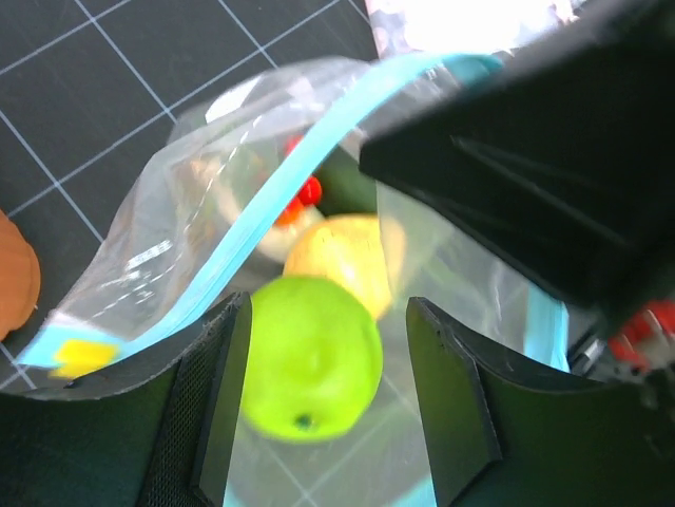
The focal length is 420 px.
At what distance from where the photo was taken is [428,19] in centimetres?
37.9

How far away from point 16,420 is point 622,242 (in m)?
0.108

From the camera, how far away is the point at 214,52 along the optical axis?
0.375 metres

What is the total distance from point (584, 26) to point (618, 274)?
52 millimetres

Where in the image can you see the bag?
[158,255]

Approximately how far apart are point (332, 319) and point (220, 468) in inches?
4.16

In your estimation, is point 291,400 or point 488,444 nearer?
point 488,444

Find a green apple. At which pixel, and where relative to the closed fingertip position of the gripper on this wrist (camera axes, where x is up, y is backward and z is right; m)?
(310, 359), offset (-0.031, -0.049, -0.010)

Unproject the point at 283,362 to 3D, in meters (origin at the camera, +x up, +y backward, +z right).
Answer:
(-0.051, -0.197, -0.026)

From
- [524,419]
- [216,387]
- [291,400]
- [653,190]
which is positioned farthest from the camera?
[291,400]

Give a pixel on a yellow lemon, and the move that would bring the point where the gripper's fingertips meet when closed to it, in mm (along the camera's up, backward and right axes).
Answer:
(343, 258), offset (17, -94, 6)

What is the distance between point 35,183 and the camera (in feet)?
1.100

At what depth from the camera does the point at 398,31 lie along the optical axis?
369 millimetres

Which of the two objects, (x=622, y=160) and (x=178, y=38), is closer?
(x=622, y=160)

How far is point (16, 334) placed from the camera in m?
0.316

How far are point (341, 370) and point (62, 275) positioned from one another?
0.846 ft

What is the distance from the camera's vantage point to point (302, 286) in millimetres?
218

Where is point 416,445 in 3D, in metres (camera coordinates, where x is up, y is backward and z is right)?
(-0.158, -0.345, 0.065)

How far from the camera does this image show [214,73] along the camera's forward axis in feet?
1.221

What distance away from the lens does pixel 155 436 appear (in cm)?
7.0
